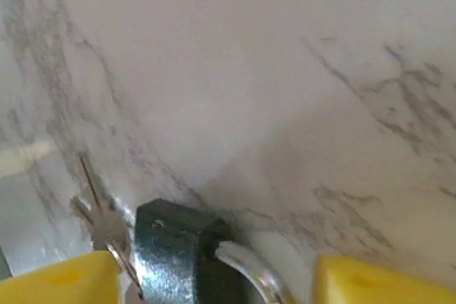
the padlock near (192,266) axial distance ahead of gripper: 13mm
